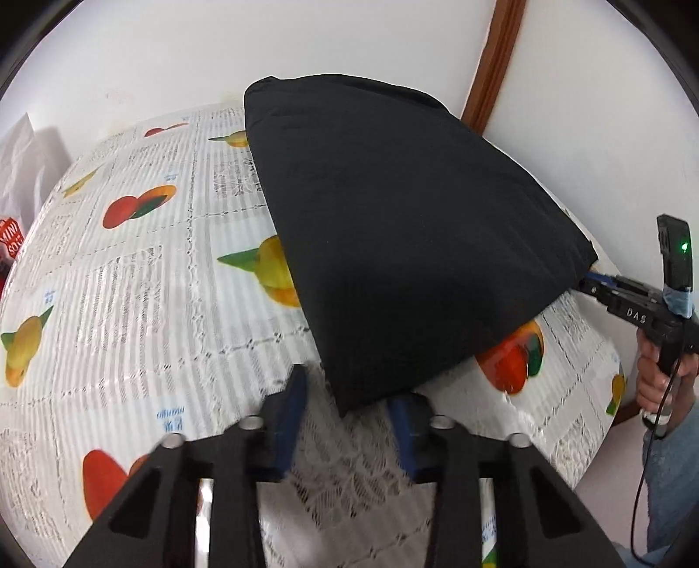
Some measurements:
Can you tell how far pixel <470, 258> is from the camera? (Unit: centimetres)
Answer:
16 cm
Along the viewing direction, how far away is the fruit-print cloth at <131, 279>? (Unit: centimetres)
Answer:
14 cm
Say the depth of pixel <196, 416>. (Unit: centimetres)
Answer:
11 cm
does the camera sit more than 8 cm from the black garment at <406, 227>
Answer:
Yes
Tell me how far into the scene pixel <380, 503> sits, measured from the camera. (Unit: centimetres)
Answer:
10 cm
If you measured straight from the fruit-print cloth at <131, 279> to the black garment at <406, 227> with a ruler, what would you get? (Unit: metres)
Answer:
0.19 m
